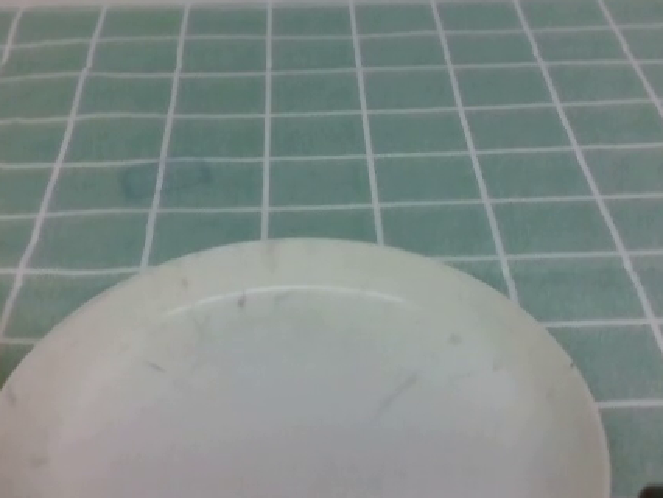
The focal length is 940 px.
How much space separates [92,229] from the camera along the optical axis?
0.416 meters

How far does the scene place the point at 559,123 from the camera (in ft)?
1.616

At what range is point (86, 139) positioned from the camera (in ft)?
1.563

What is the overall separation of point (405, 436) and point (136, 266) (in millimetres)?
144

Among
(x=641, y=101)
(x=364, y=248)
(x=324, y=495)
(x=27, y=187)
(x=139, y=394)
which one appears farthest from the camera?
(x=641, y=101)

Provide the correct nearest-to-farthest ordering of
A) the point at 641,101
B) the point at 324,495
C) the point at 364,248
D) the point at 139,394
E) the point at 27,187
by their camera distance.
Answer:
the point at 324,495
the point at 139,394
the point at 364,248
the point at 27,187
the point at 641,101

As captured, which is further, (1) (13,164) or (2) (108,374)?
(1) (13,164)

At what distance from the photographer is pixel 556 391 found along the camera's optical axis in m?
0.321

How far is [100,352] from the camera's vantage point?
33.9cm

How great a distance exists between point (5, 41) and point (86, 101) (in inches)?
3.58

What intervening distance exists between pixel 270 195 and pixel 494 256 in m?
0.108

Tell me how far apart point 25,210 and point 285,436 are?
0.183 m

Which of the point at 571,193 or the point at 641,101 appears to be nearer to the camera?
the point at 571,193

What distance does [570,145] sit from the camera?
47.6 cm

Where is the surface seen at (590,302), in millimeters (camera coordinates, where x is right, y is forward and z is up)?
(104, 381, -22)

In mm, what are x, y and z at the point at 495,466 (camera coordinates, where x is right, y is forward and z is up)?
(54, 309, -72)

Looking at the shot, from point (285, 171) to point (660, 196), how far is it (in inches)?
6.90

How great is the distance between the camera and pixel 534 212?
43.0 cm

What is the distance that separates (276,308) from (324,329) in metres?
0.021

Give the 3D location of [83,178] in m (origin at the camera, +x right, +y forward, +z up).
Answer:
(-0.118, 0.449, 0.034)

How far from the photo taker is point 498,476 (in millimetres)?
305

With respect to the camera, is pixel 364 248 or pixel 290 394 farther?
pixel 364 248

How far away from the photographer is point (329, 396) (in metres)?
0.333
